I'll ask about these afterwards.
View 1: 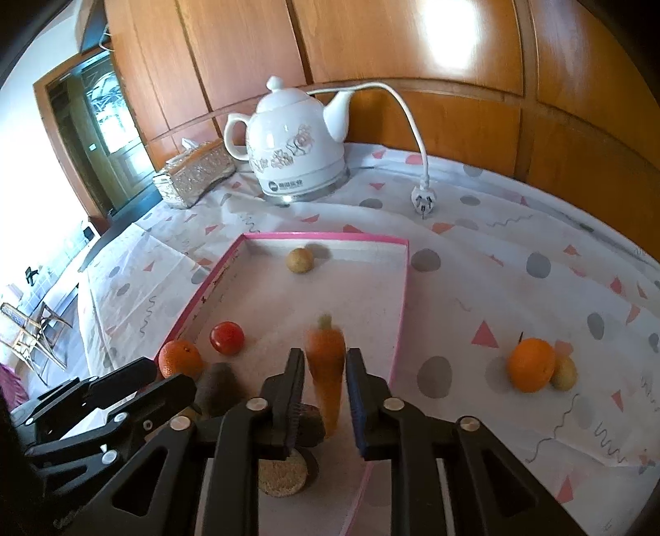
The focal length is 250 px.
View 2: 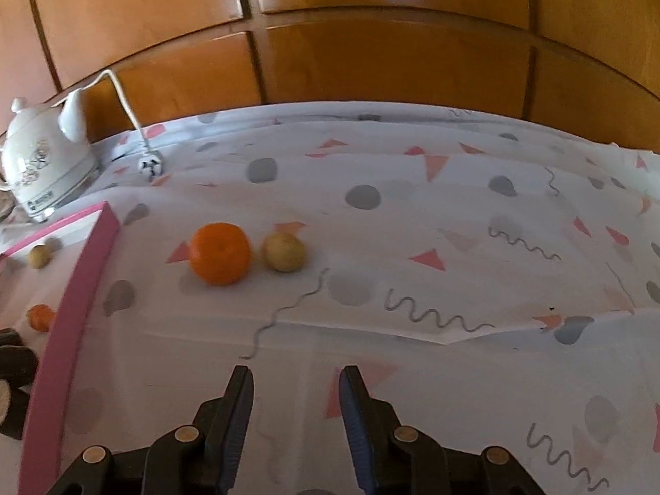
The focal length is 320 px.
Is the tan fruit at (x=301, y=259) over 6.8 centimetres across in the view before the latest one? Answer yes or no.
No

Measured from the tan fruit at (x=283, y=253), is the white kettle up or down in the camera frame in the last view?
up

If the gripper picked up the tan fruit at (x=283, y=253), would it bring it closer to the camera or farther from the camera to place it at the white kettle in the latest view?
farther

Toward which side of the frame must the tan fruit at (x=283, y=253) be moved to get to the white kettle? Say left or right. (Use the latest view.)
left

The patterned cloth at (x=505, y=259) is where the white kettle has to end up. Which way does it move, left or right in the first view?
right

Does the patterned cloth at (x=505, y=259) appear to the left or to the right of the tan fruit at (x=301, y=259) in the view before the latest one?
right

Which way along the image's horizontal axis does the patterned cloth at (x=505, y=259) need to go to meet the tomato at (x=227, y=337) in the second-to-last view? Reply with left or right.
left

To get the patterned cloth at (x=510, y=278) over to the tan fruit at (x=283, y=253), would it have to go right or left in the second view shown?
left

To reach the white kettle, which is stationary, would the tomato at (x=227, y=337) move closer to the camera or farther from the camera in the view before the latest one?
farther

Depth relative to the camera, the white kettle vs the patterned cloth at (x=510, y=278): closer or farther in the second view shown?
farther

